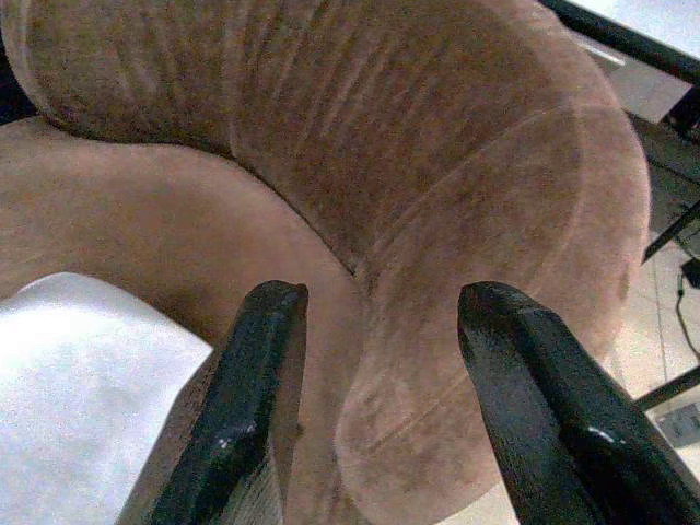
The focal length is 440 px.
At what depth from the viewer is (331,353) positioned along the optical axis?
0.548 meters

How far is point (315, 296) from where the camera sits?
1.954ft

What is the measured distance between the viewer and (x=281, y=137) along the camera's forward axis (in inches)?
25.12

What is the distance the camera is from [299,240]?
2.119 feet

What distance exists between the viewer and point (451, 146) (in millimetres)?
481

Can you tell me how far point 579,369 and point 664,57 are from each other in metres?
0.693

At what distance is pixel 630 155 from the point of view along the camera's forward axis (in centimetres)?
41.0

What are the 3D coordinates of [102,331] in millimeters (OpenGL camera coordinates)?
(-200, -60, -357)

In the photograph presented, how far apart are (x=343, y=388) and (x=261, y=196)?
0.323 m

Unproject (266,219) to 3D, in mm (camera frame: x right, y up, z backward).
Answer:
(-120, 58, -651)

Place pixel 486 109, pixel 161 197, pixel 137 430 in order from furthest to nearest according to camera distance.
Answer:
1. pixel 161 197
2. pixel 486 109
3. pixel 137 430

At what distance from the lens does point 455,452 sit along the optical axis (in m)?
0.326

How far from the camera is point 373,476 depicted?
37.8 centimetres

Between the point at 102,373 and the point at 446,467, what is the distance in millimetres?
269

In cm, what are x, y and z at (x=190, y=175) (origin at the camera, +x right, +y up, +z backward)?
(-23.7, 12.6, -66.4)

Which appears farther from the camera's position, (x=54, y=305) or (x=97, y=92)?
(x=97, y=92)

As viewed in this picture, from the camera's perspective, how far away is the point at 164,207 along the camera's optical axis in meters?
0.611

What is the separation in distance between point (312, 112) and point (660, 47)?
18.29 inches

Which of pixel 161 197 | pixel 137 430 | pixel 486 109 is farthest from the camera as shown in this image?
pixel 161 197

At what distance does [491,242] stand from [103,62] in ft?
1.911

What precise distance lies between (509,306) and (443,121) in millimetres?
449

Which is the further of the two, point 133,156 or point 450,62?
point 133,156
